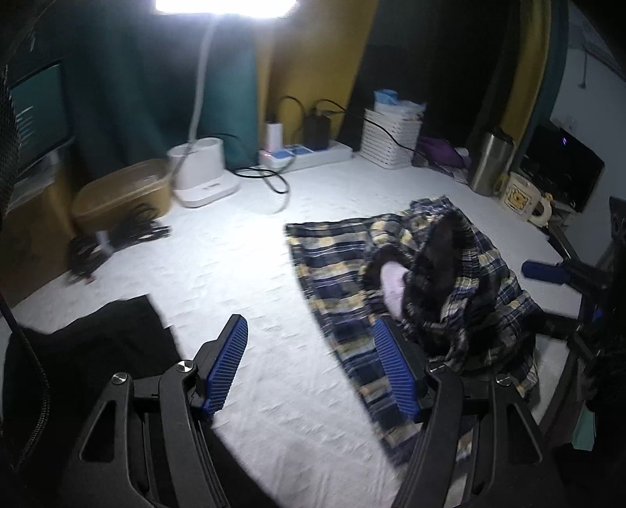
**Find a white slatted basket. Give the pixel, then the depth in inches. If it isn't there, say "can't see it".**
(400,133), 15 in

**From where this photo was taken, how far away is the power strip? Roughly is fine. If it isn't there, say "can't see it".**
16 in

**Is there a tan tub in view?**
yes

